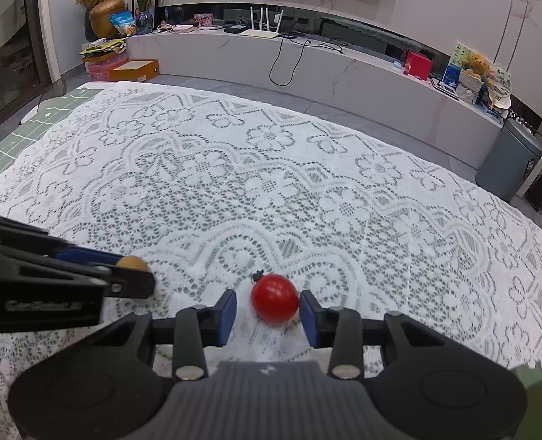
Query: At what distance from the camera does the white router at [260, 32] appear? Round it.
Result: Roughly 125 centimeters.
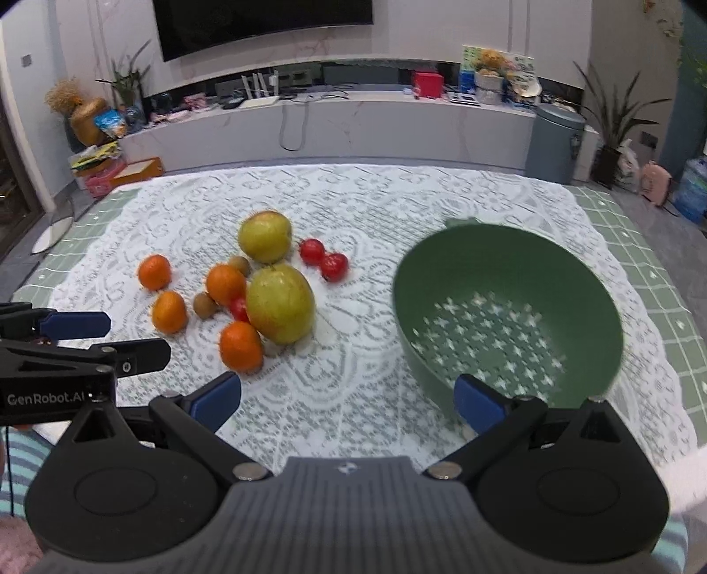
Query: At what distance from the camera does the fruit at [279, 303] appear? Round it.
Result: Roughly 28 centimeters.
